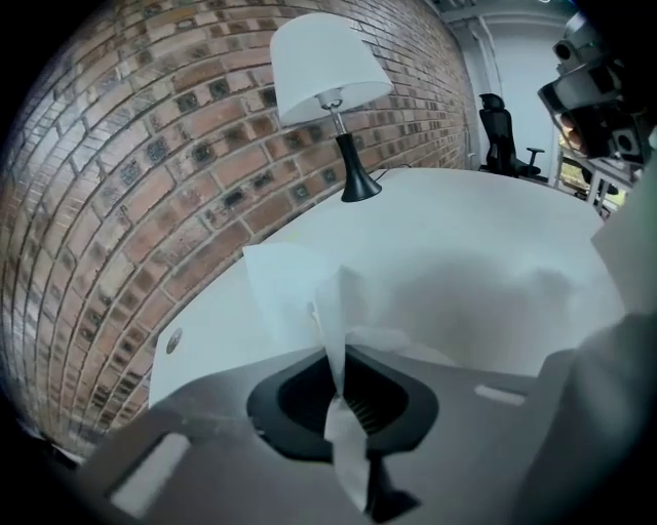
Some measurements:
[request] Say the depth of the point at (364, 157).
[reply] Depth: 16.9 inches.
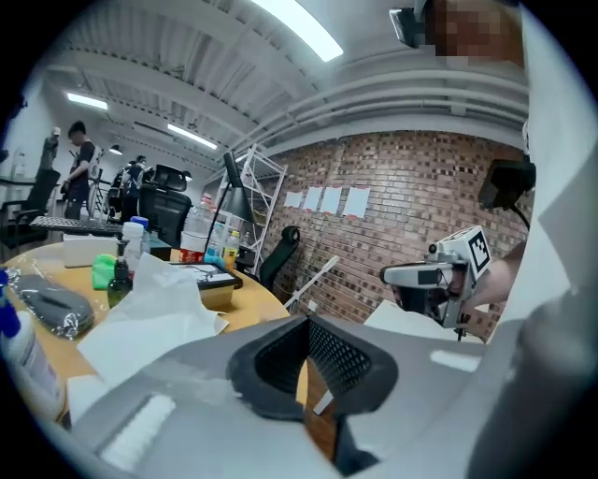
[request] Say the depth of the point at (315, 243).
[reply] Depth: 59.7 inches.
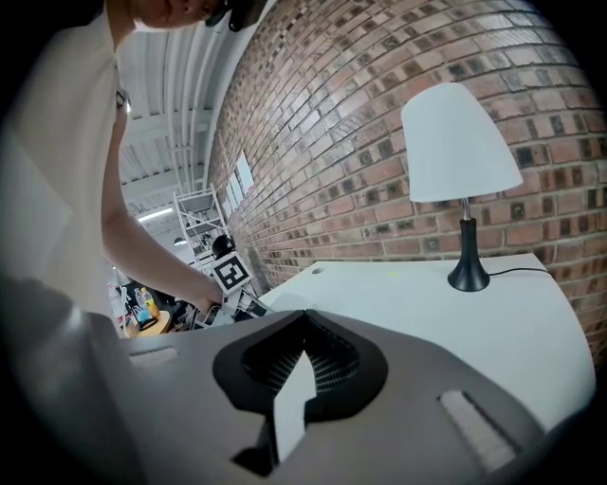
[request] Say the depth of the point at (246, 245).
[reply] Depth: 64.4 inches.
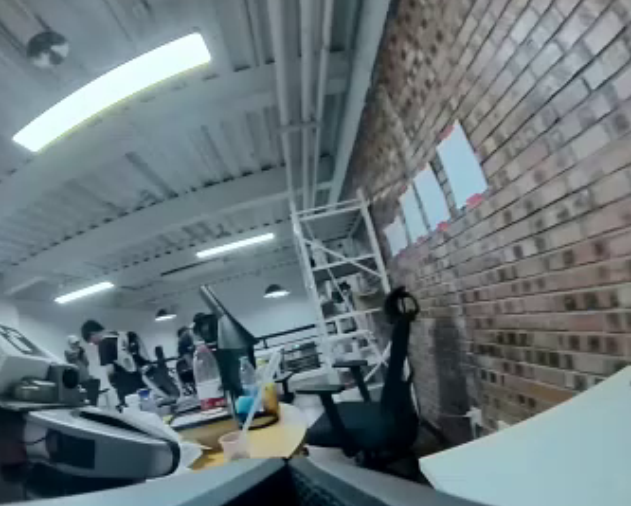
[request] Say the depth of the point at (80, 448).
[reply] Depth: 4.3 inches.
